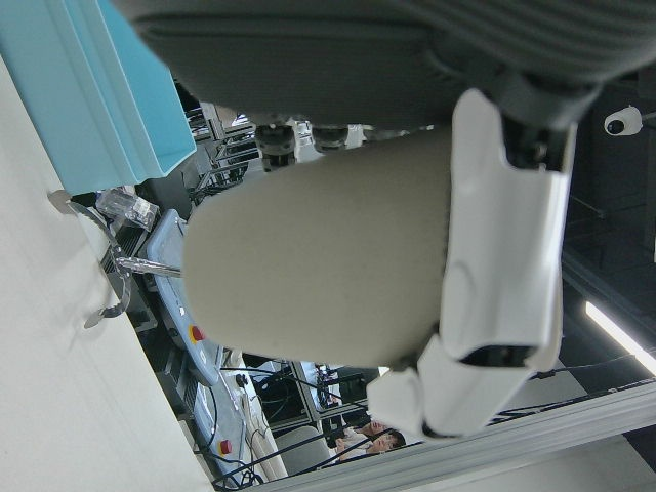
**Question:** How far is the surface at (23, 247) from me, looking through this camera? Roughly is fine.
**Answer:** Somewhere near 47 cm.

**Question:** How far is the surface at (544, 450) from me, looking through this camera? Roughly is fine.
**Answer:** Somewhere near 77 cm.

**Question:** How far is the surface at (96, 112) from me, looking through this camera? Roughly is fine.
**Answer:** Somewhere near 55 cm.

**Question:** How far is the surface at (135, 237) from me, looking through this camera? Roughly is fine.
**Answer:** Somewhere near 82 cm.

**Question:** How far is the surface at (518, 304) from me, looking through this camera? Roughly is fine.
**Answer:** Somewhere near 8 cm.

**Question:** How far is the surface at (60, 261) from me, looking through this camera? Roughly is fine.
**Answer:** Somewhere near 53 cm.

